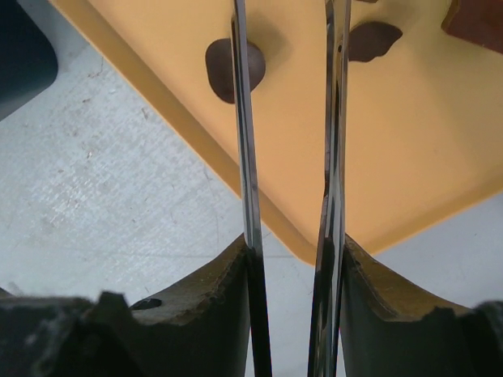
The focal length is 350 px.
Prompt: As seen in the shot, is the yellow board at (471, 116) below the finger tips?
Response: no

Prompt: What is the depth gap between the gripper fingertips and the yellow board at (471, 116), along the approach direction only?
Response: 8.6 cm

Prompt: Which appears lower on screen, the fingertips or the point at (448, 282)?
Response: the point at (448, 282)

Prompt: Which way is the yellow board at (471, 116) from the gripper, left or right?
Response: right

